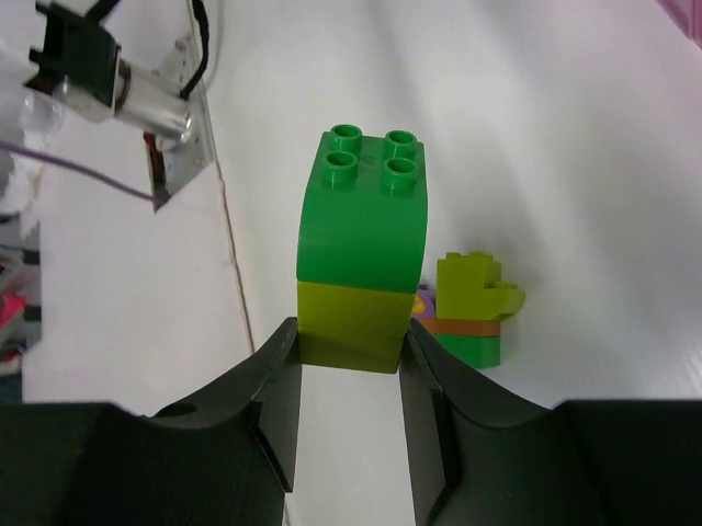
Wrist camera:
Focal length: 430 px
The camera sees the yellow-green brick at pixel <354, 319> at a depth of 121 mm.
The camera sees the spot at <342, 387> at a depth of 349 mm.
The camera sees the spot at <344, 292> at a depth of 114 mm.
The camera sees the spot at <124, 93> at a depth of 461 mm.
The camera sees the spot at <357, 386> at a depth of 341 mm.
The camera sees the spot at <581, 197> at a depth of 259 mm.
